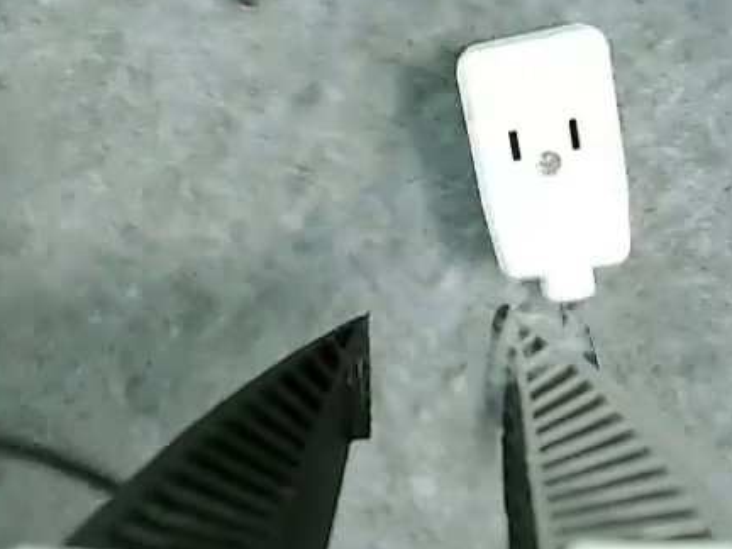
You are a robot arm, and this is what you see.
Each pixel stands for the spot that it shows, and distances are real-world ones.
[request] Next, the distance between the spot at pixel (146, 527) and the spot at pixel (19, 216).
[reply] about 13.3 centimetres
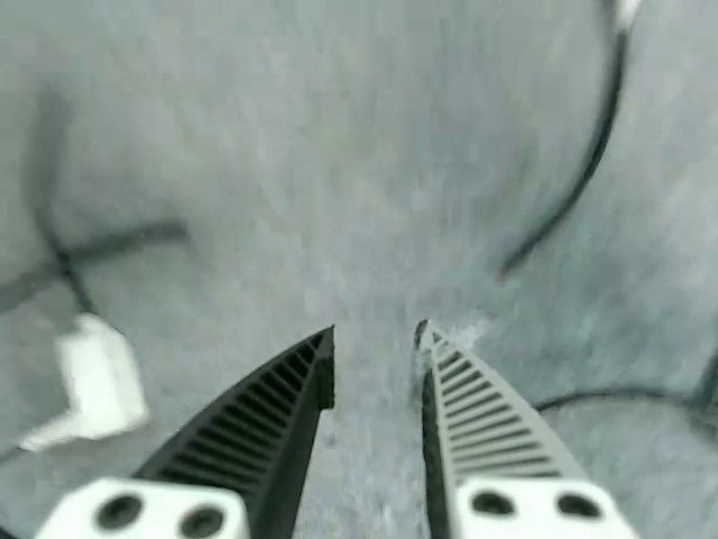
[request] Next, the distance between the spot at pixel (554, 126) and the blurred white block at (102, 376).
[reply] about 23.9 centimetres
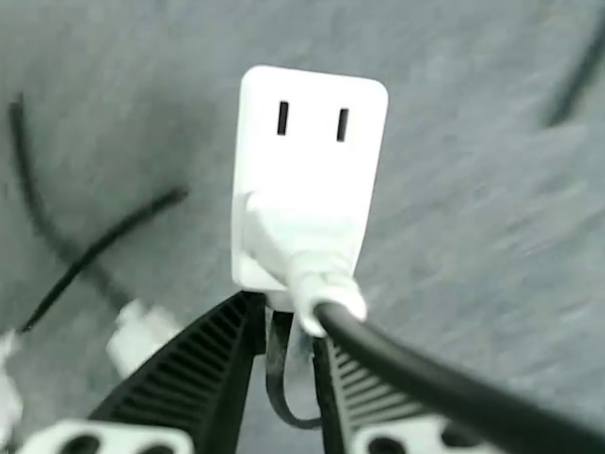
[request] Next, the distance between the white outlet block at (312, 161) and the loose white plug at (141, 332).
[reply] about 13.7 centimetres
